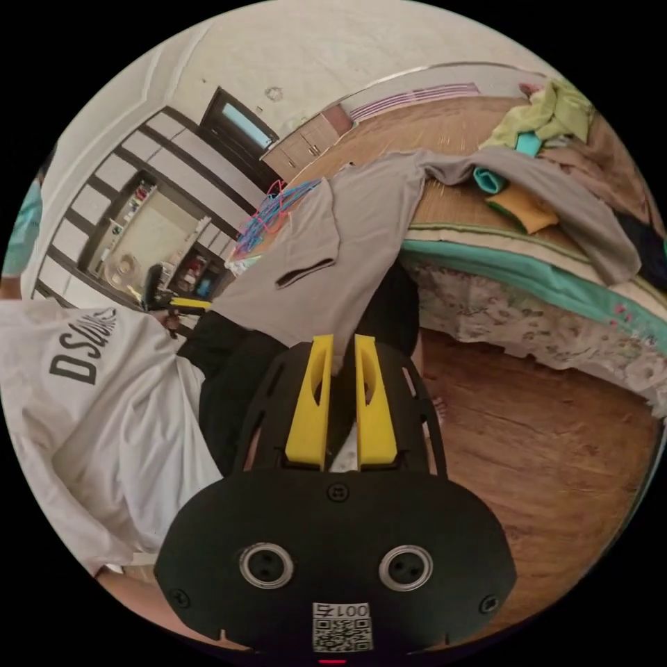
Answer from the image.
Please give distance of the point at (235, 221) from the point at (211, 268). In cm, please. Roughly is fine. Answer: 84 centimetres
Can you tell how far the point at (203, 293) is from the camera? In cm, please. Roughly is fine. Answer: 264 centimetres
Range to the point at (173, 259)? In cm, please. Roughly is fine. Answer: 233 centimetres
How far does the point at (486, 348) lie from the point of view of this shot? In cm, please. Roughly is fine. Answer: 61 centimetres
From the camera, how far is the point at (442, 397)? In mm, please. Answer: 645 millimetres
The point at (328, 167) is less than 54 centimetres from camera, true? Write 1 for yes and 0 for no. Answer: 0
